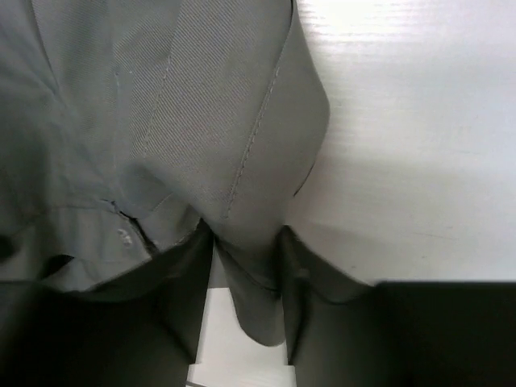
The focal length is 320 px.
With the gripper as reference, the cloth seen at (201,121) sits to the left.
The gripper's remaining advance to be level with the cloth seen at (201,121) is 1.5 centimetres.
